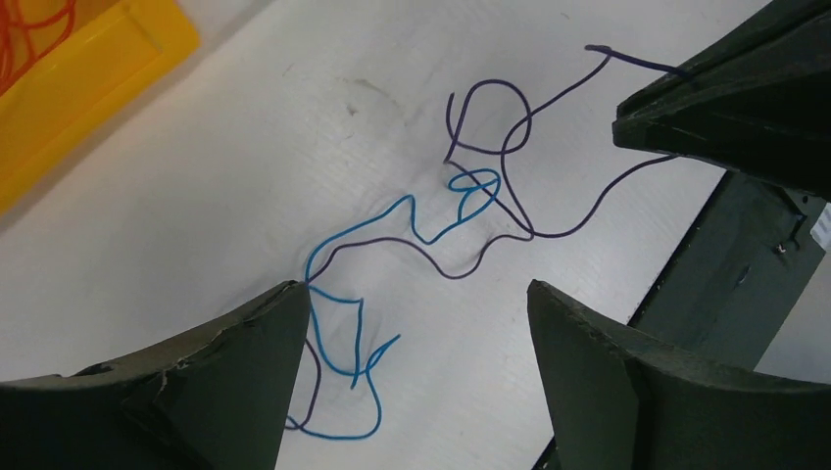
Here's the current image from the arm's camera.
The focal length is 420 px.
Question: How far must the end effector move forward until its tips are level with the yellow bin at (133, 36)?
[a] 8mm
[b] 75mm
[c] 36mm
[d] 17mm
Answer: [b] 75mm

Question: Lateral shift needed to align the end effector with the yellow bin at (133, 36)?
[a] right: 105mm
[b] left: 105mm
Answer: [b] left: 105mm

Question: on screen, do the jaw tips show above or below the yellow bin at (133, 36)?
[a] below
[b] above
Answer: [a] below

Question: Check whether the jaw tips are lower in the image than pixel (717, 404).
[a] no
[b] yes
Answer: [a] no

